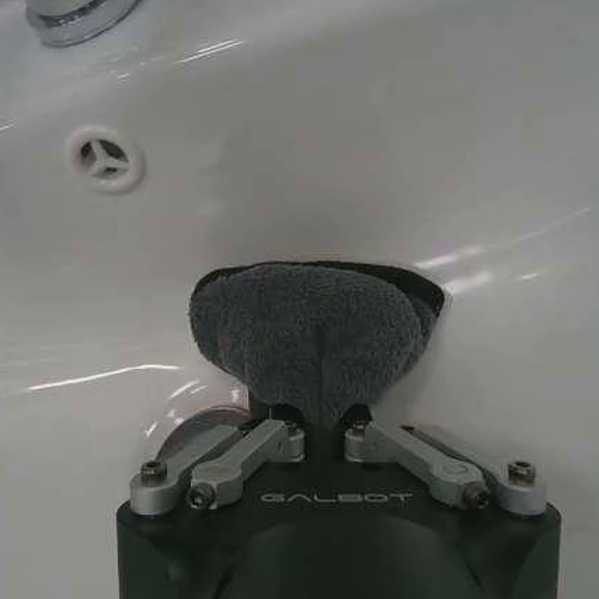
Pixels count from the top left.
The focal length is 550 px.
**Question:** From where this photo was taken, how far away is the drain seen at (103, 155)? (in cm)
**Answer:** 20

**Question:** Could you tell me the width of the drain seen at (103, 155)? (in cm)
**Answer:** 3

